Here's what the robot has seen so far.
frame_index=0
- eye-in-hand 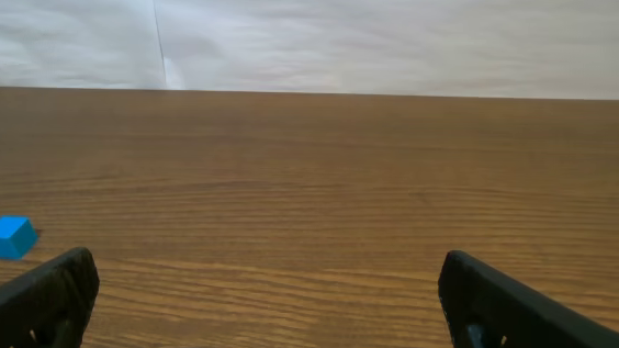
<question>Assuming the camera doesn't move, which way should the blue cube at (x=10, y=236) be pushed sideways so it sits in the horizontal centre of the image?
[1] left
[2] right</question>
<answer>[2] right</answer>
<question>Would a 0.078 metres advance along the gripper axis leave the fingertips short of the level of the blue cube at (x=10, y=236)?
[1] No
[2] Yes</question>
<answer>[2] Yes</answer>
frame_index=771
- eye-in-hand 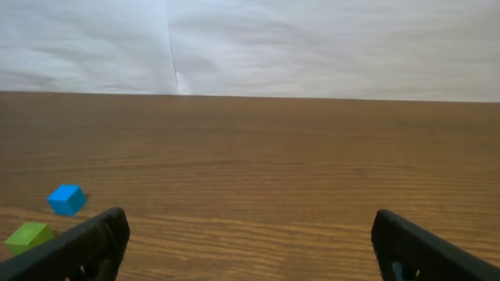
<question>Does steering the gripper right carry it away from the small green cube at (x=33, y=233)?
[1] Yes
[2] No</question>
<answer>[1] Yes</answer>
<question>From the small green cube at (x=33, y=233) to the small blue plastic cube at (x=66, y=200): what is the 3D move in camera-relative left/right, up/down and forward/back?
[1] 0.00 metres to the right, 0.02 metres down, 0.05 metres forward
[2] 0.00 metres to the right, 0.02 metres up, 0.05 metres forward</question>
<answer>[2] 0.00 metres to the right, 0.02 metres up, 0.05 metres forward</answer>
